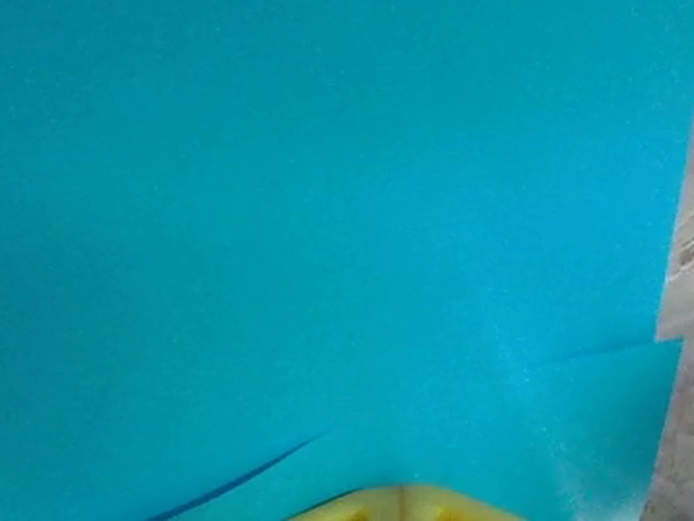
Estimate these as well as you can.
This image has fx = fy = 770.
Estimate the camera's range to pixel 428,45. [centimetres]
8.1 centimetres
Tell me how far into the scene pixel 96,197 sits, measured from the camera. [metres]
0.063 metres
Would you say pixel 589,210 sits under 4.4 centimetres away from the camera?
no
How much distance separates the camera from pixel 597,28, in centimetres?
9.9 centimetres
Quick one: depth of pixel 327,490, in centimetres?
8.6 centimetres
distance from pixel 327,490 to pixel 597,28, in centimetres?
6.8 centimetres
